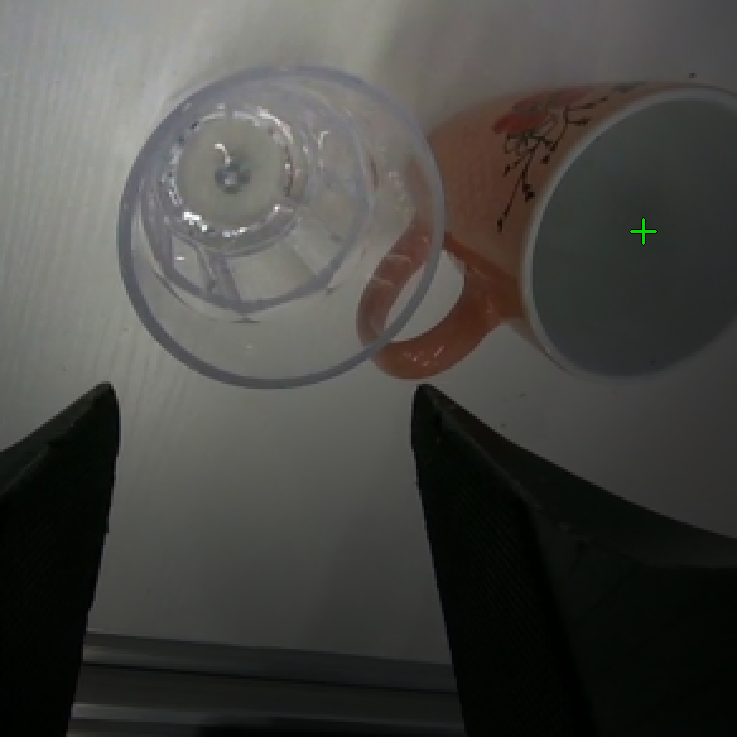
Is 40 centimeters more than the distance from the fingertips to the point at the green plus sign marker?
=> yep
